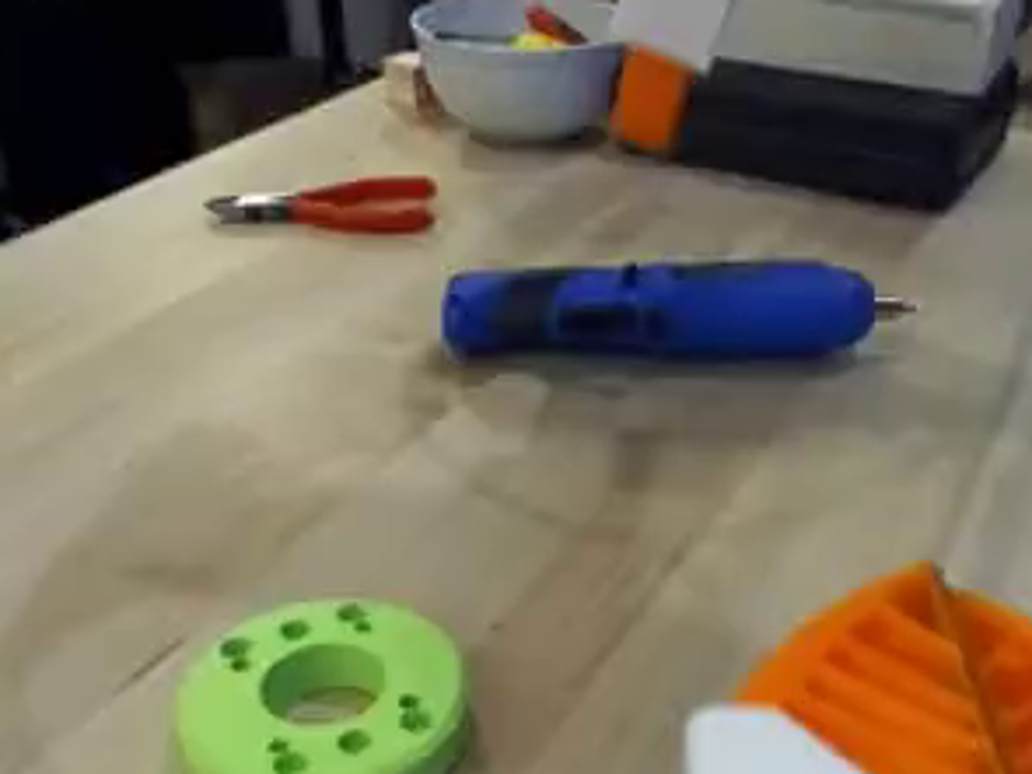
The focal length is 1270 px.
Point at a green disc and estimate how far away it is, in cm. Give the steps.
Location: (323, 698)
Edges: (176, 714), (463, 714)
Size in the image = 463 - 176 = 287 px
Real size: about 8.6 cm
Depth = focal length * real size / size in the image = 1270 * 8.6 / 287 = 38.1 cm
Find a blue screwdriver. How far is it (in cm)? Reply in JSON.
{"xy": [694, 313], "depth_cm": 59.0}
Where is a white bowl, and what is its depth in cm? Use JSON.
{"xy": [533, 96], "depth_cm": 82.0}
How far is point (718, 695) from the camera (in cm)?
42.5
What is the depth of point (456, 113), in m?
0.849
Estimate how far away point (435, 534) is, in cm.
49.5
